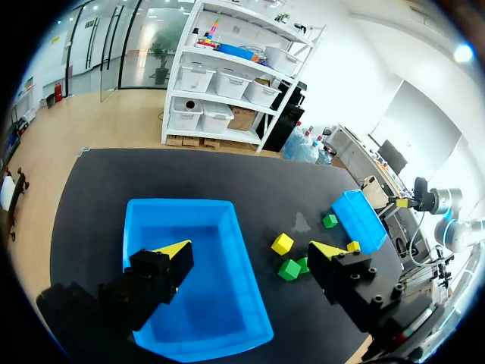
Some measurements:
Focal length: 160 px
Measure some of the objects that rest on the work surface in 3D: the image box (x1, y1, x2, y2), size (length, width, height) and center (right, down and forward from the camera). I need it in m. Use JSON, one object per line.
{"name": "green cube", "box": [278, 259, 301, 281], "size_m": [0.037, 0.031, 0.027], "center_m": [0.087, 0.173, 0.267]}
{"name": "yellow cube", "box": [271, 233, 294, 256], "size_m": [0.035, 0.031, 0.029], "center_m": [0.078, 0.129, 0.303]}

